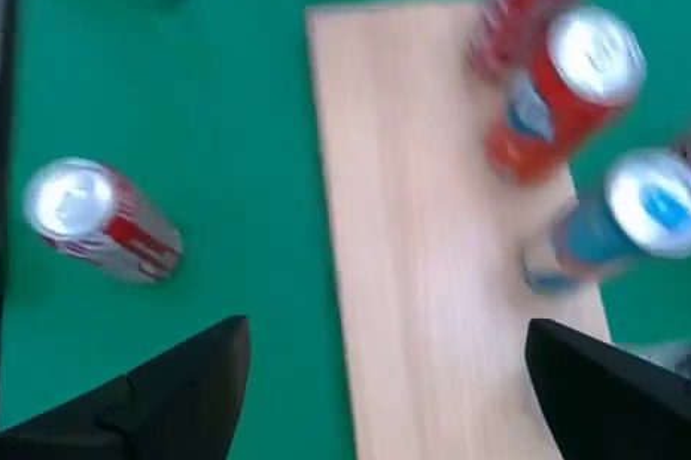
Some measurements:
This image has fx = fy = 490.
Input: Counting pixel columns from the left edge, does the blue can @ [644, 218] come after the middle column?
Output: yes
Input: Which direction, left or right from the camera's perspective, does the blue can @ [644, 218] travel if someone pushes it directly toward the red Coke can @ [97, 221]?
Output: left
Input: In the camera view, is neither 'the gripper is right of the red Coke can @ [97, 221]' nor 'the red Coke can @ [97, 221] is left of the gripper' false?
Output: yes
